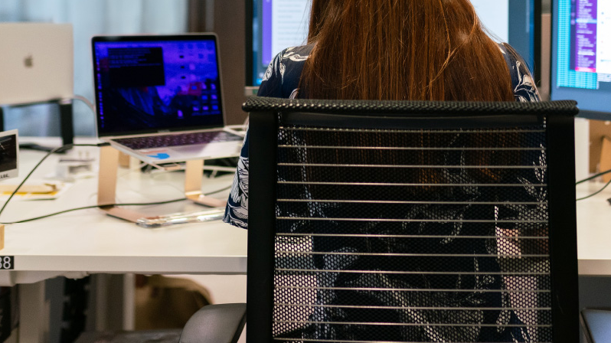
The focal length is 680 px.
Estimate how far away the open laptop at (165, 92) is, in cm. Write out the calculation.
Edges: (93, 85), (221, 85)
Real size ≈ 27.6 cm
Size in pixels = 221 - 93 = 128 px
Depth = focal length * real size / size in pixels = 680 * 27.6 / 128 = 146.6 cm
